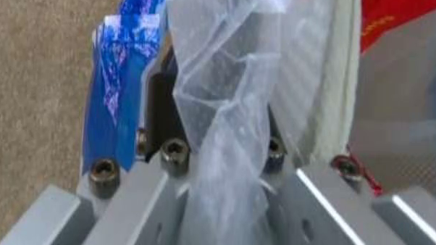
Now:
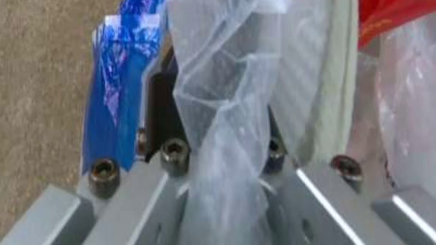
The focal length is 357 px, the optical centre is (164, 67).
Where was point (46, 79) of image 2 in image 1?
[73, 81]
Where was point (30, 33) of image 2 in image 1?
[58, 36]
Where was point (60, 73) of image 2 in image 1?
[86, 76]
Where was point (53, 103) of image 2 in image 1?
[80, 105]
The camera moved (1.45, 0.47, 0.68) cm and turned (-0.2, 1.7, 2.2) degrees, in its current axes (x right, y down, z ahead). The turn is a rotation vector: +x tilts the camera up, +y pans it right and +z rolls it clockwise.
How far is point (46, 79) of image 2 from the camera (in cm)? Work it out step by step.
Match in image 1: (73, 81)
Lens distortion: small
Without the rotation = (73, 81) rotated by (0.2, -1.7, -2.2) degrees = (62, 84)
Parallax in x = 62 − 46 = 16 px
Pixels from centre = 62 − 164 = -102 px
Depth = (focal length × move right − pixels from centre × move ahead) ÷ parallax = (357 × 1.45 − (-102) × 0.68) ÷ 16 = (517.65 − (-69.36)) ÷ 16 = 587.01 ÷ 16 = 36.7 cm
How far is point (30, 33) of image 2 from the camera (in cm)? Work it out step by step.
Match in image 1: (58, 36)
Lens distortion: small, but non-square pixels can throw off triangulation
Depth by eye ≈ 38.2 cm
